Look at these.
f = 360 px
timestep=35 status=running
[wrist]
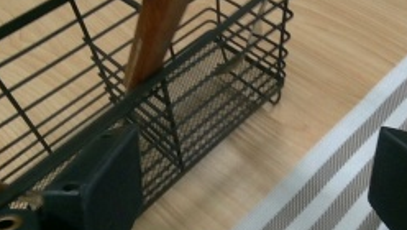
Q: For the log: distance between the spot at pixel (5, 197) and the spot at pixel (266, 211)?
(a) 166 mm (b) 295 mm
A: a
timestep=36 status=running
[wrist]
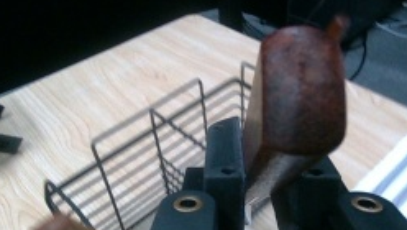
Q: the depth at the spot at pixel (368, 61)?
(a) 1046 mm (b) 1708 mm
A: b
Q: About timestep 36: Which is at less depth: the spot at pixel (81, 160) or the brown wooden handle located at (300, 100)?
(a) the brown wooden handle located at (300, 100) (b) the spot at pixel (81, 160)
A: a
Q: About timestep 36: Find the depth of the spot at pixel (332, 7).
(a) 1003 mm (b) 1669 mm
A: b
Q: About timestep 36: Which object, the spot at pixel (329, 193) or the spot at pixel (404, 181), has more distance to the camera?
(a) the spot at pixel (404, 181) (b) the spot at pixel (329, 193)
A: a
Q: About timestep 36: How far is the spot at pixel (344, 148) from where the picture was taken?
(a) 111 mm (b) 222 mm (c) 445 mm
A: c
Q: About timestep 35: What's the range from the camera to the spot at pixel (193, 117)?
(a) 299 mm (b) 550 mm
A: a
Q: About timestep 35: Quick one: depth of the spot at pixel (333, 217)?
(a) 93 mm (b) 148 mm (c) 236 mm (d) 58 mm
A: c
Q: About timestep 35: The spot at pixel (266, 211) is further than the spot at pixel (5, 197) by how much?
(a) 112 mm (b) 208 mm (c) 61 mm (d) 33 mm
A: a
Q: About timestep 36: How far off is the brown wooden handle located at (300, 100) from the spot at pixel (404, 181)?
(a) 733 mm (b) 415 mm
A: b
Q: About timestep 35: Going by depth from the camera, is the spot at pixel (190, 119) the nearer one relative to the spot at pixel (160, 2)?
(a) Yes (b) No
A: b
